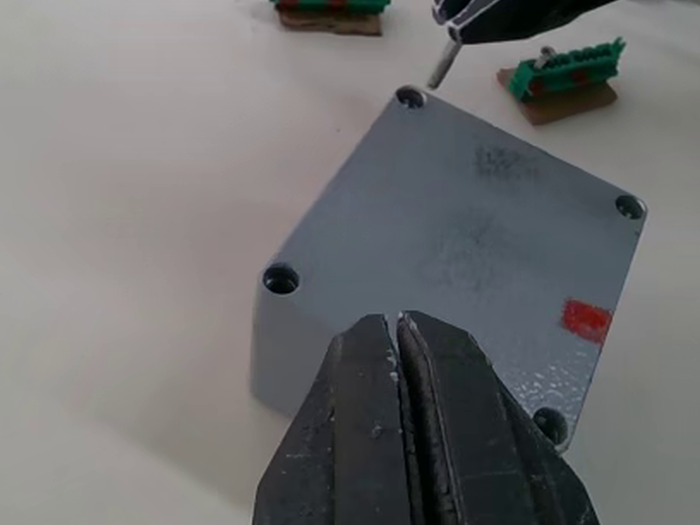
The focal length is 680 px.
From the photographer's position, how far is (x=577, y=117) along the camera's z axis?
0.838ft

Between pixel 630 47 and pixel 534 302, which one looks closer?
pixel 534 302

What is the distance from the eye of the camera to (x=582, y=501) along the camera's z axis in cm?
6.4

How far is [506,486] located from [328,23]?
0.23 metres

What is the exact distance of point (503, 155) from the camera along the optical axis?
160 mm

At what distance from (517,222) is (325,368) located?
3.35 inches

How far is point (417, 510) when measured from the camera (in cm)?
6.1

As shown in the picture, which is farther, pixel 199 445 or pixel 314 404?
pixel 199 445

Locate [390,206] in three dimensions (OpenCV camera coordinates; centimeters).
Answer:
(0.9, -1.2, 14.7)

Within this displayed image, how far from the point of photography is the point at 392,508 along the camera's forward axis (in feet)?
0.19

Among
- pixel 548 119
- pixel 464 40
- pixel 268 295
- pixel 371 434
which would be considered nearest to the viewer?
pixel 371 434

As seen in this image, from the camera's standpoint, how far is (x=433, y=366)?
7.5 cm

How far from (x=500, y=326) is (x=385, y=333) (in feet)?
0.18

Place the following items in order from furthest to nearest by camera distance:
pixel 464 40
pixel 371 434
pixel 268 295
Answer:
pixel 464 40 > pixel 268 295 > pixel 371 434

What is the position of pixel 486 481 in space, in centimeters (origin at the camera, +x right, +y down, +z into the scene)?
(1.2, 2.0, 6.1)

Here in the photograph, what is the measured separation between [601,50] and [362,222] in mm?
158

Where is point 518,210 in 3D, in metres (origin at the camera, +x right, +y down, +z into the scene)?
(0.038, -0.012, 0.153)

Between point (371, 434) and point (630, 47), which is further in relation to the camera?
point (630, 47)

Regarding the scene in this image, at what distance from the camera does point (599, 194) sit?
0.16m

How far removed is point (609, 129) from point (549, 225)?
0.12 meters

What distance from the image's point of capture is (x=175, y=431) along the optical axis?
15.8 centimetres

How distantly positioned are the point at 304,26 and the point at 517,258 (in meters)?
0.15

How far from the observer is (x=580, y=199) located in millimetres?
157
